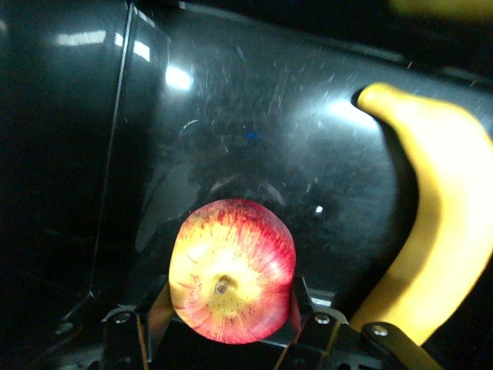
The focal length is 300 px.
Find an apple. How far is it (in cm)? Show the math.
Position in the image: (232, 265)
Edge pixels: (223, 342), (240, 199)
Size in pixels = √((240 − 223)² + (342 − 199)²) = 144 px
Actual size ≈ 6.9 cm
Distance from the camera = focal length × actual size / size in pixels = 300 × 6.9 / 144 = 14.4 cm
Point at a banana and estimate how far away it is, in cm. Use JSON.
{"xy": [444, 256], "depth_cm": 14.9}
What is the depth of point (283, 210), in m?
0.21
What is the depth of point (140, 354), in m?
0.09
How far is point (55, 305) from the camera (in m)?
0.19
